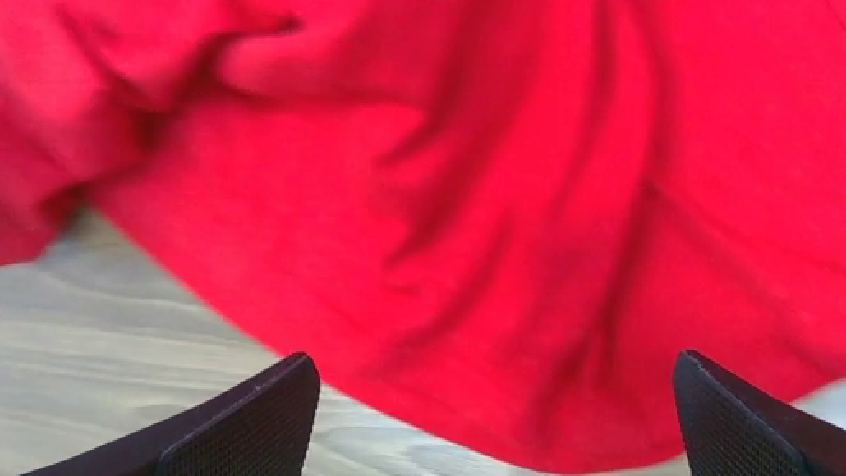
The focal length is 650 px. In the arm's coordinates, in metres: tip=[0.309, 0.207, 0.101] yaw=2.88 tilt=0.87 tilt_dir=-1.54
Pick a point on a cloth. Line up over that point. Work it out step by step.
Cloth: pixel (496, 146)
Spot straight below the gripper: (578, 326)
Error right in the picture ≈ -0.029 m
Error up in the picture ≈ 0.065 m
Picture right, in the arm's axes = (cos(yaw), sin(yaw)) = (cos(2.88), sin(2.88)) = (-0.966, 0.259)
Picture up, in the arm's axes = (-sin(yaw), cos(yaw)) = (-0.259, -0.966)
Move = error right · picture right + error up · picture up = -0.029 · (-0.966, 0.259) + 0.065 · (-0.259, -0.966) = (0.011, -0.070) m
Target = tip + move = (0.309, 0.207) + (0.011, -0.070) = (0.320, 0.137) m
Distance to move = √(0.011² + (-0.070)²) = 0.071 m
Lined up before moving (within 0.02 m)? 0.071 ≥ 0.02, so no
